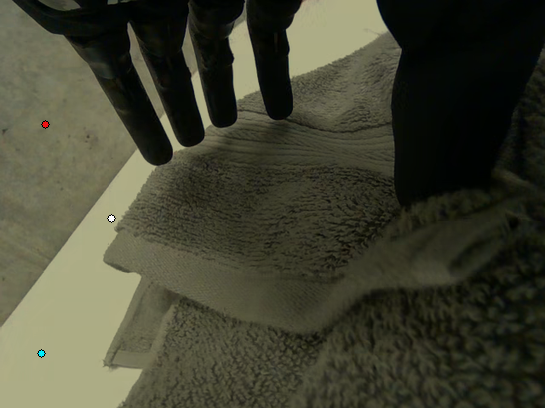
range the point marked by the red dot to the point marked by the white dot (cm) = 25.1
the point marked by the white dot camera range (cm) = 43.6
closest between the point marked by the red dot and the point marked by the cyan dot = point marked by the cyan dot
